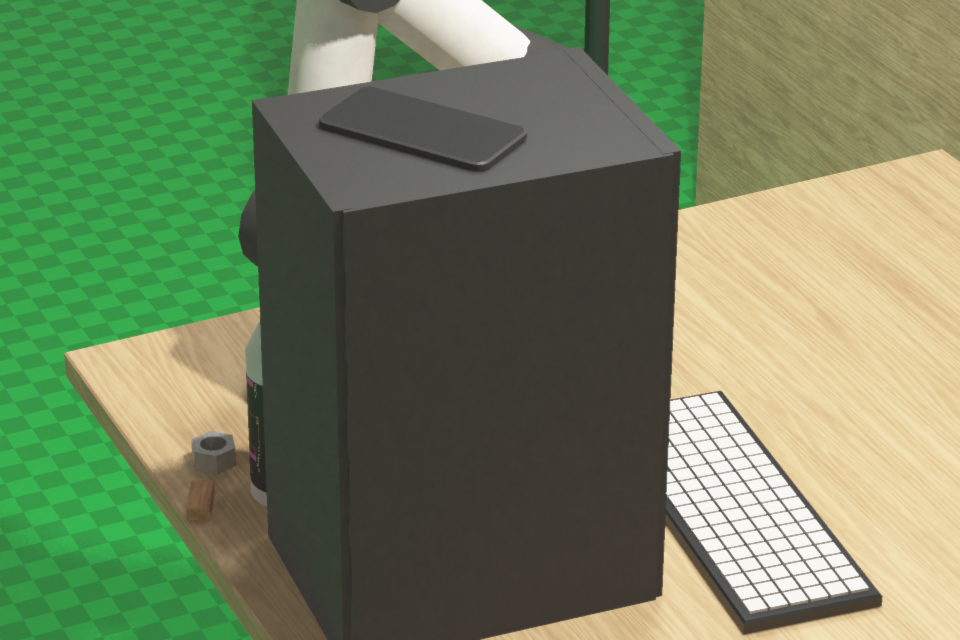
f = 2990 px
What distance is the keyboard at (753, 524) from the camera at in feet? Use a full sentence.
In this image, the depth of the keyboard at (753, 524) is roughly 8.8 ft.
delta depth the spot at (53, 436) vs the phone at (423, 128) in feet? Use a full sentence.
From the viewpoint, the spot at (53, 436) is farther than the phone at (423, 128) by approximately 5.1 ft.
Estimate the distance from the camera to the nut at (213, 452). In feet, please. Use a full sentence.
From the viewpoint of this photo, the nut at (213, 452) is 9.1 ft away.
